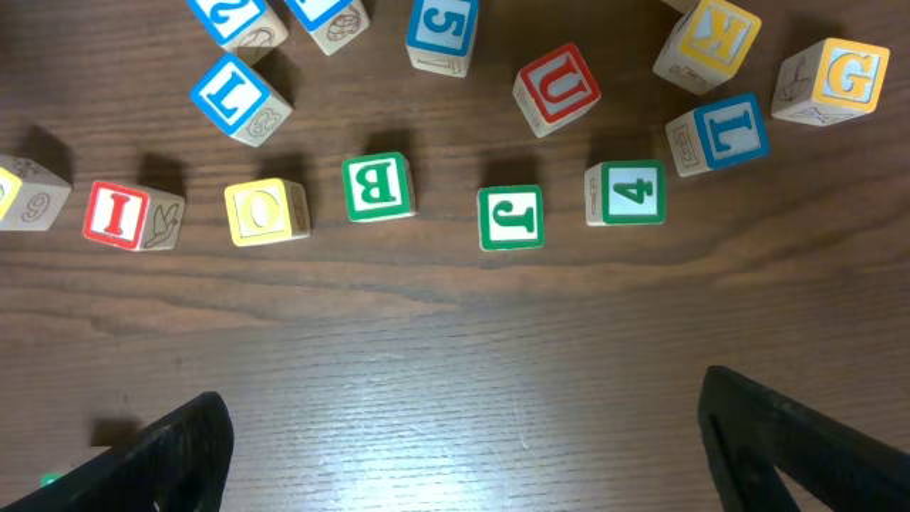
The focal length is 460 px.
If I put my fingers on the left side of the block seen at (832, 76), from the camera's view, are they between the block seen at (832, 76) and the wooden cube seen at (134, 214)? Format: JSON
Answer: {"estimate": "yes"}
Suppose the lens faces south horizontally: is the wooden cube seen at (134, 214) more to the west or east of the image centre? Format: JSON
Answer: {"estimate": "east"}
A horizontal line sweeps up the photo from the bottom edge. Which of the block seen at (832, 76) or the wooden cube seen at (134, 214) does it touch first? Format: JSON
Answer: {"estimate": "the wooden cube"}
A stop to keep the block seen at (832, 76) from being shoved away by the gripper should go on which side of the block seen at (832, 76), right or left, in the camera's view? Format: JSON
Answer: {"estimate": "right"}
